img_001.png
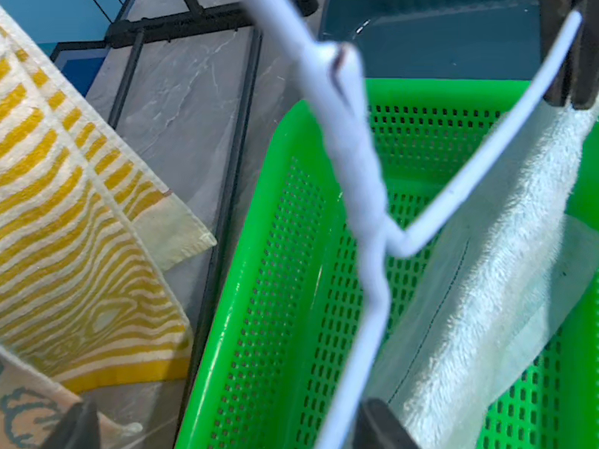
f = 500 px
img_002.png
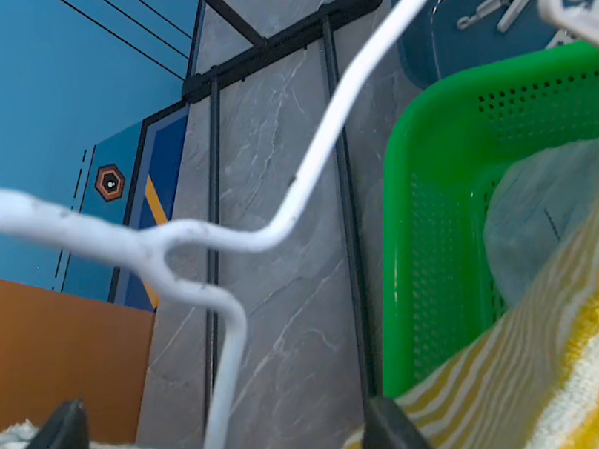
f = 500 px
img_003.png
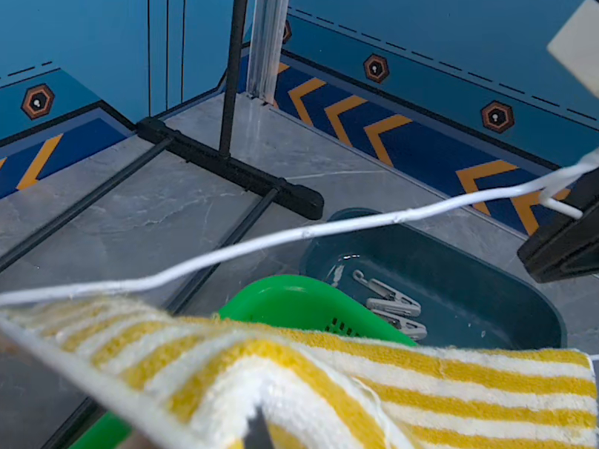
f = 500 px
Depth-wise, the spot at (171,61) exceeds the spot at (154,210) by 0.117 metres.
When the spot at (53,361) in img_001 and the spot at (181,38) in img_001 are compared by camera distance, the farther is the spot at (181,38) in img_001.
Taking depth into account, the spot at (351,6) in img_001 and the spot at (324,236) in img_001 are 0.246 metres apart.
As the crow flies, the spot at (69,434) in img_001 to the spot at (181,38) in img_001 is 0.647 metres.
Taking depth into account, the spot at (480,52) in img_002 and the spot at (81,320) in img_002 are 0.507 metres apart.
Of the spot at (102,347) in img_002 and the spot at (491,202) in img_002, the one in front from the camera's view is the spot at (491,202) in img_002.
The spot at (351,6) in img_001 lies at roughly 0.535 metres from the camera.
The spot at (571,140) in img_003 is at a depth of 0.732 metres.
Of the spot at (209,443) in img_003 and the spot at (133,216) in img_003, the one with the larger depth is the spot at (133,216) in img_003.
